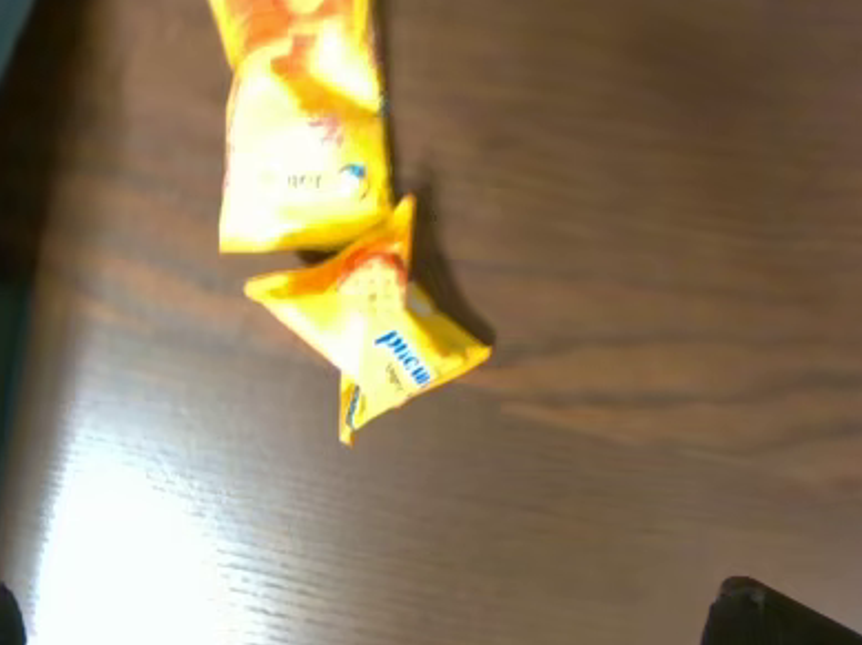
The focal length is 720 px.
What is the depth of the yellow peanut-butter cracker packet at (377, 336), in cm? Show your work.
Actual size ≈ 5.4 cm
Edges: (335, 256), (409, 397)
Apparent size = sqrt((409 - 335)^2 + (397 - 256)^2) = 159 px
Depth = focal length * actual size / apparent size = 720 * 5.4 / 159 = 24.5 cm
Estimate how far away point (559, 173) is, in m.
0.27
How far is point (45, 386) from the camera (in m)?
0.28
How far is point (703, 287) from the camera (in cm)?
27.7
